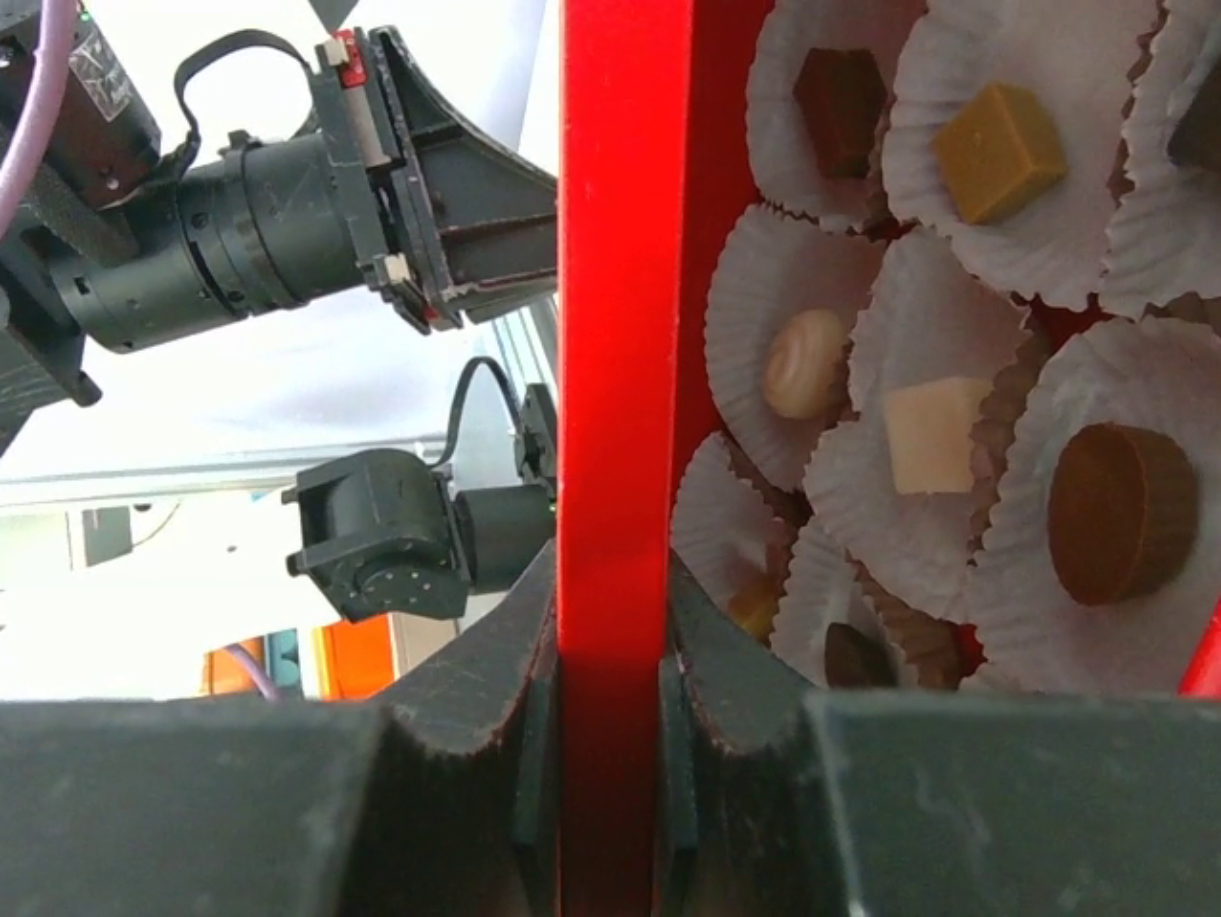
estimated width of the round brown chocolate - 3.2 centimetres
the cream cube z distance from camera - 23.2 centimetres
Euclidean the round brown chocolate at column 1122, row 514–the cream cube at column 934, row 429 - 6.0 centimetres
